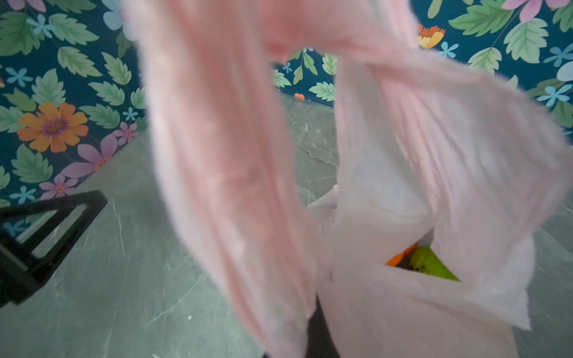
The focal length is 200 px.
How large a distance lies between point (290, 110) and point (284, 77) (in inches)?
4.02

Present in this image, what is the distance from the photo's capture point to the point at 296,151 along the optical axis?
45.3 centimetres

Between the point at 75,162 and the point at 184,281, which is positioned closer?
the point at 184,281

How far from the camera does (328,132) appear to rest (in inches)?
18.88

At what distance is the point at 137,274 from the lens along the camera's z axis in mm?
326

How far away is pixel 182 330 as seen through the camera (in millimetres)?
285

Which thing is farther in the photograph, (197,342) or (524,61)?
(524,61)

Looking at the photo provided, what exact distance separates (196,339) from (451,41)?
60.1 centimetres

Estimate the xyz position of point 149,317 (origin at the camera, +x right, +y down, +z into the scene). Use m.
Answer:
(-0.222, 0.199, 0.295)

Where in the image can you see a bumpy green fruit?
(434, 267)

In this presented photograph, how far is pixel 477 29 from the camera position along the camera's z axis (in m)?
0.326

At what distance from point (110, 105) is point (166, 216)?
0.333 metres

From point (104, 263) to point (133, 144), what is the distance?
26.1 centimetres

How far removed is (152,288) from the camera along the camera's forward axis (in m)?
0.314

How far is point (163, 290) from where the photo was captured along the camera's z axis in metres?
0.312

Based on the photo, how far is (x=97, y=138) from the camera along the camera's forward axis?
0.487 m

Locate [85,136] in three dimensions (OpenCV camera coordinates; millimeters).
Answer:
(-499, -79, 466)

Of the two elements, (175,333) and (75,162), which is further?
(75,162)
